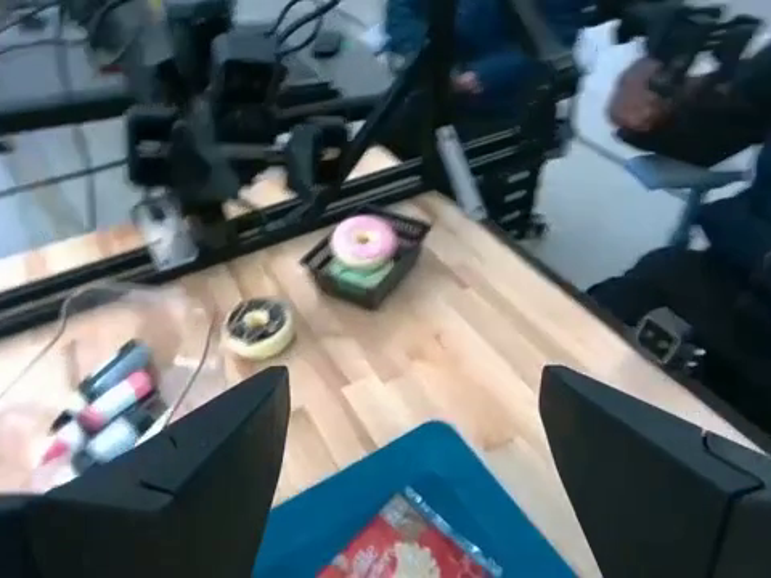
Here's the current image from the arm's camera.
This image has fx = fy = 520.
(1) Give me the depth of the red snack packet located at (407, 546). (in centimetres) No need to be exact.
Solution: The red snack packet located at (407, 546) sits about 43 cm away.
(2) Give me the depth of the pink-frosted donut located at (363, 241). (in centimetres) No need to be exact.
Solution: The pink-frosted donut located at (363, 241) sits about 67 cm away.
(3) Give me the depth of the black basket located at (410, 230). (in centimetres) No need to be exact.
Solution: The black basket located at (410, 230) sits about 70 cm away.
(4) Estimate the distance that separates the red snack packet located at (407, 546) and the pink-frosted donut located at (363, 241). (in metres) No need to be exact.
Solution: Approximately 0.37 m.
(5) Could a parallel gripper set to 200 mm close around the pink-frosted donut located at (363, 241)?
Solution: yes
